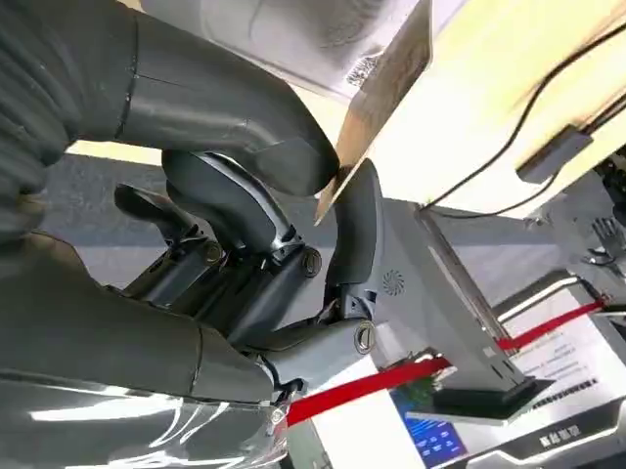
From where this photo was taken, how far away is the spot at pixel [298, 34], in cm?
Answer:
16.1 centimeters.
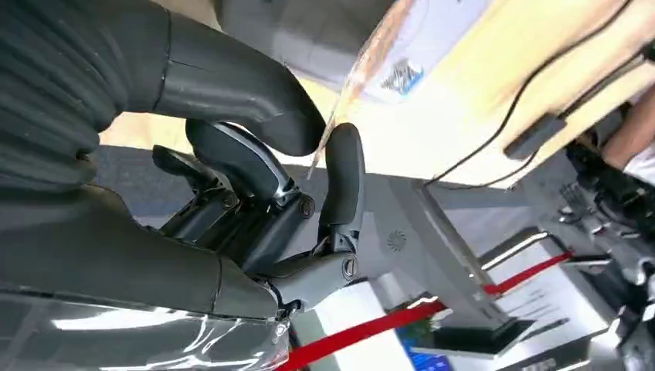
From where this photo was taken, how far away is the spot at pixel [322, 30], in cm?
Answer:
14.5 centimeters.
